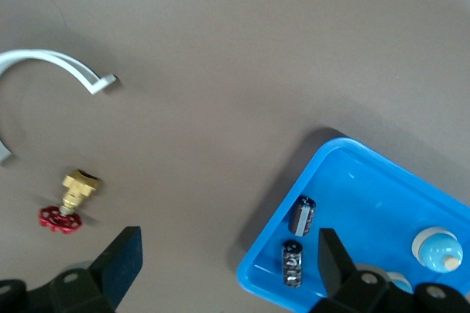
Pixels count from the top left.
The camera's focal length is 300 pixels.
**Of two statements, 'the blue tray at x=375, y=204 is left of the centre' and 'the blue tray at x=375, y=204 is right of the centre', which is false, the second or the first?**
the first

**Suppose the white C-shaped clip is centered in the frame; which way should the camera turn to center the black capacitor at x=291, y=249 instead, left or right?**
right

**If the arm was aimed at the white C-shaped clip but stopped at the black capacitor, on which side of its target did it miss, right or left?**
right

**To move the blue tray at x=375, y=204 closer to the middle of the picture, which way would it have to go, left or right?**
left

